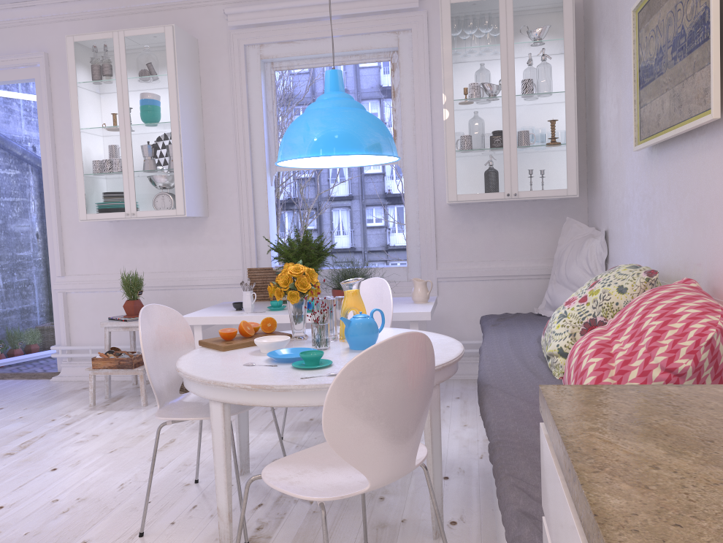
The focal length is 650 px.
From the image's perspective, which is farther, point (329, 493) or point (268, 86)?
point (268, 86)

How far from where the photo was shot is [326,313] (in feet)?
9.35

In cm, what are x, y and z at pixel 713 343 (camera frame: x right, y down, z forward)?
(96, 19, 177)

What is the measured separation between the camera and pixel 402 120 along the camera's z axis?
4629 mm

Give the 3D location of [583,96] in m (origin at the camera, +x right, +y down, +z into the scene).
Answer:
(1.50, -1.19, 4.38)

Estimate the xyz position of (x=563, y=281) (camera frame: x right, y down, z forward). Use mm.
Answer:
(1277, 64, 4102)

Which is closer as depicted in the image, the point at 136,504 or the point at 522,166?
the point at 136,504

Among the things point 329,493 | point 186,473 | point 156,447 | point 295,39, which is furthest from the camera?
point 295,39

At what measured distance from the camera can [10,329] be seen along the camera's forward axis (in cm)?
577

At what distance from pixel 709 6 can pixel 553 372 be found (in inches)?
54.2

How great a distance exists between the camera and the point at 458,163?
4.17 m

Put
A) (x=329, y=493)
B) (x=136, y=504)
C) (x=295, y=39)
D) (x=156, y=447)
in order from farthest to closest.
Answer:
(x=295, y=39) > (x=136, y=504) > (x=156, y=447) > (x=329, y=493)

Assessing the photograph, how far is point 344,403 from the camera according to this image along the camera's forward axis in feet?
5.25

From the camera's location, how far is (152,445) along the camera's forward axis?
3461 millimetres

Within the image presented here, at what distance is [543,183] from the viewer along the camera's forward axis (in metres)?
4.09

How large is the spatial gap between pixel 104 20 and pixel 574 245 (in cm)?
382

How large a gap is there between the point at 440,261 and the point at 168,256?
2071 millimetres

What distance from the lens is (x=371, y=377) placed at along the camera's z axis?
1623 millimetres

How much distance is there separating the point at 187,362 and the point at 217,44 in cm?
308

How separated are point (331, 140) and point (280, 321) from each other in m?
1.45

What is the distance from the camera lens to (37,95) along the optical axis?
16.7 feet

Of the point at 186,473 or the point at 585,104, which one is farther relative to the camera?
the point at 585,104

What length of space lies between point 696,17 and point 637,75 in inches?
29.4
